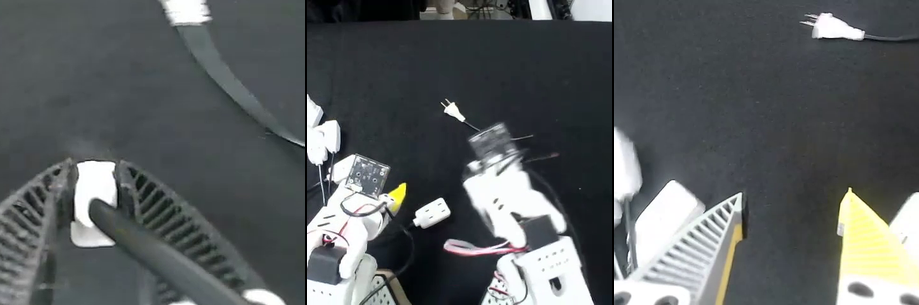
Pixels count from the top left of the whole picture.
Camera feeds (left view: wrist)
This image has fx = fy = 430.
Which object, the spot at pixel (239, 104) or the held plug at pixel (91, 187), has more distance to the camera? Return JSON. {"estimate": "spot at pixel (239, 104)"}
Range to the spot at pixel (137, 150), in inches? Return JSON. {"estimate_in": 8.6}
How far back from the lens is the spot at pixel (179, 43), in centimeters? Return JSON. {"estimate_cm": 23.8}
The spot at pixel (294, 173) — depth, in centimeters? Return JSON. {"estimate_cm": 22.5}
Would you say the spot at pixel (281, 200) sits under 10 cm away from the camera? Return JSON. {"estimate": false}
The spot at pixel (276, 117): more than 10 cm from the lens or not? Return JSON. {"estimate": true}
